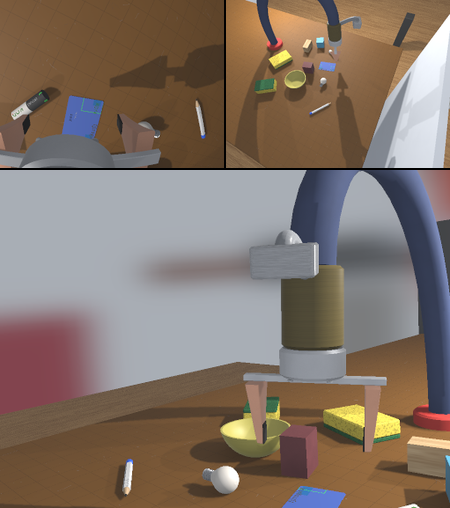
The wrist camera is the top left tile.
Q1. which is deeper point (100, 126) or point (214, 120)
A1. point (214, 120)

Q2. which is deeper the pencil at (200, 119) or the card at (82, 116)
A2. the pencil

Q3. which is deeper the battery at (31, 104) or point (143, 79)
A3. point (143, 79)

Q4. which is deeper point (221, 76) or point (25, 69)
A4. point (221, 76)

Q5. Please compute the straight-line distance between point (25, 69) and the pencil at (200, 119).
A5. 33.3 centimeters

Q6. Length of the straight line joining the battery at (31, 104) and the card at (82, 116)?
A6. 8.2 centimeters

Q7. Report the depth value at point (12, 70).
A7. 21.9 centimeters

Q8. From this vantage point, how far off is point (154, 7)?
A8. 23.9 centimeters

